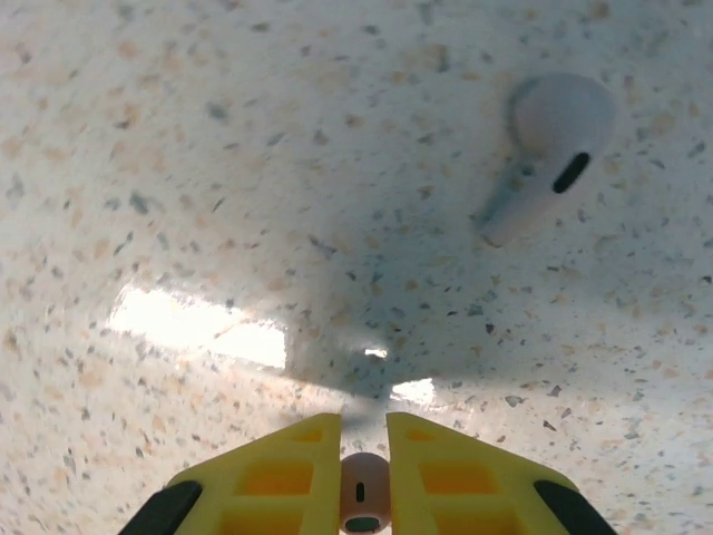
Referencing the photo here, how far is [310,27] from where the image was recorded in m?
0.080

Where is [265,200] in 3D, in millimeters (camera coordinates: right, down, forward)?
(-19, -15, 92)

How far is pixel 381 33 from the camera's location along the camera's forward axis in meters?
0.080

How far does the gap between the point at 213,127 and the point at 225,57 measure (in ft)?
0.044

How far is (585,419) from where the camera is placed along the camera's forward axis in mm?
106

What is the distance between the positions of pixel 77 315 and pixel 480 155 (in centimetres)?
9.9

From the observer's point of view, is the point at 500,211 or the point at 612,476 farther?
the point at 612,476

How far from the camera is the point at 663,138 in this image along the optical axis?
0.275 feet

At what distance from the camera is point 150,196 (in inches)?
3.64

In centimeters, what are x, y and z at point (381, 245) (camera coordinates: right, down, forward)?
(0.5, -0.6, 9.4)

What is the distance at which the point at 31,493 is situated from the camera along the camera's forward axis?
0.123m

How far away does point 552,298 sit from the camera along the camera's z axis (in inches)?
3.78

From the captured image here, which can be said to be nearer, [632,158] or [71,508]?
[632,158]

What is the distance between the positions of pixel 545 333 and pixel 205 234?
79 mm

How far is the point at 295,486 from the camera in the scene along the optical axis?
0.235 feet

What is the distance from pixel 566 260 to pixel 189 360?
9.0cm
